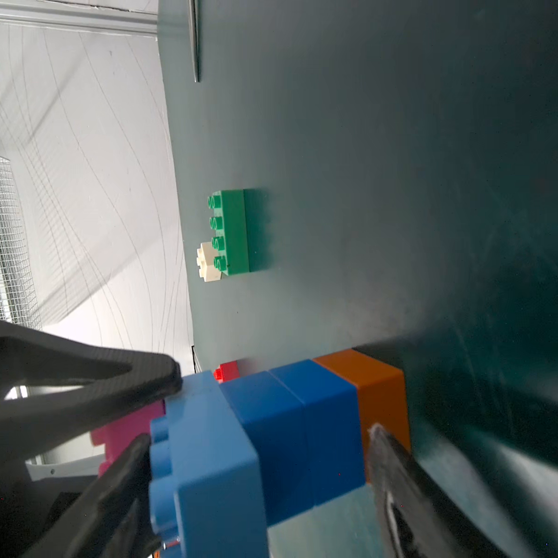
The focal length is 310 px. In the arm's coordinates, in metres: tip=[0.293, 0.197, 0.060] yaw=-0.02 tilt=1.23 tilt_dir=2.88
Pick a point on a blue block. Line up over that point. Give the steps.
Blue block: pixel (308, 424)
Spot straight below the gripper: (395, 413)
Gap right in the picture ≈ 0.007 m (measured in the arm's xy plane; from this camera angle, the point appears left of the landing spot)
Gap up in the picture ≈ 0.011 m (measured in the arm's xy plane; from this camera angle, the point appears below the landing spot)
Picture right, in the arm's axes = (cos(yaw), sin(yaw)) = (cos(-0.02), sin(-0.02)) = (1.000, -0.020)
Picture up, in the arm's axes = (-sin(yaw), cos(yaw)) = (0.020, 1.000)
Move = gap right × picture right + gap up × picture up = 0.007 × (1.000, -0.020) + 0.011 × (0.020, 1.000) = (0.007, 0.011) m
Goal = tip + move = (0.293, 0.197) + (0.007, 0.011) = (0.300, 0.208) m
Distance to move = √(0.007² + 0.011²) = 0.013 m
Lined up already (within 0.02 m)? 0.013 < 0.02, so yes
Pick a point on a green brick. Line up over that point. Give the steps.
Green brick: pixel (234, 231)
Spot straight below the gripper: (395, 413)
Gap right in the picture ≈ -0.166 m
Gap up in the picture ≈ 0.044 m
Picture right, in the arm's axes = (cos(yaw), sin(yaw)) = (cos(-0.02), sin(-0.02)) = (1.000, -0.020)
Picture up, in the arm's axes = (-sin(yaw), cos(yaw)) = (0.020, 1.000)
Move = gap right × picture right + gap up × picture up = -0.166 × (1.000, -0.020) + 0.044 × (0.020, 1.000) = (-0.165, 0.047) m
Goal = tip + move = (0.293, 0.197) + (-0.165, 0.047) = (0.128, 0.244) m
Distance to move = √((-0.165)² + 0.047²) = 0.172 m
Lined up already (within 0.02 m)? 0.172 ≥ 0.02, so no
